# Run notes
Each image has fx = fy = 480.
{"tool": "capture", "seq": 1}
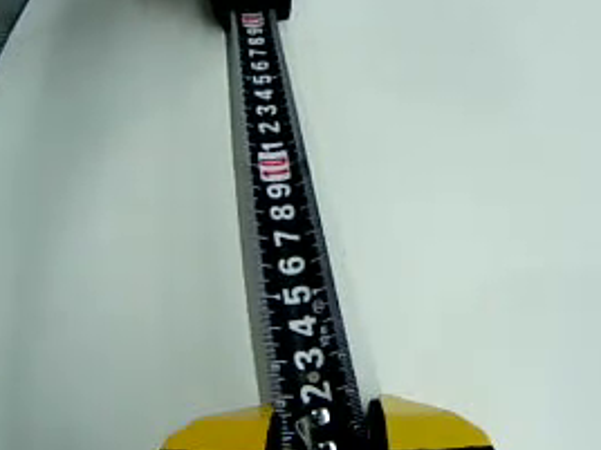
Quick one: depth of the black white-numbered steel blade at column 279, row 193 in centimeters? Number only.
15.8
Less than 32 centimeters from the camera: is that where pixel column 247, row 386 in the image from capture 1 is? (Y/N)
Y
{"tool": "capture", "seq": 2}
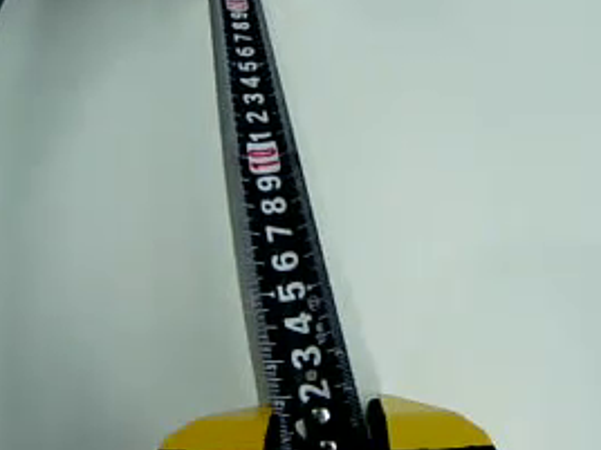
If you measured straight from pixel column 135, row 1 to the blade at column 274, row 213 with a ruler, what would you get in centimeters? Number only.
17.4
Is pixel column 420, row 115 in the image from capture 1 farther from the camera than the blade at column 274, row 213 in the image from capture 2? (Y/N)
Y
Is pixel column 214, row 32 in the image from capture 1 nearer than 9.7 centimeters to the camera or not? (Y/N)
N
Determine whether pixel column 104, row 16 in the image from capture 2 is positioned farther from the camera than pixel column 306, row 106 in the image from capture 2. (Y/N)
Y
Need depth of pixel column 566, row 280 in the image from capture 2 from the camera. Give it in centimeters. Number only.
14.2
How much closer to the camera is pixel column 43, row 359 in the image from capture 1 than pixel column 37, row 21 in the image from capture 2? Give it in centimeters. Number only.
10.0
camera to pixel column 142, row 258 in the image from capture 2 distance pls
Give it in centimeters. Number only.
16.1
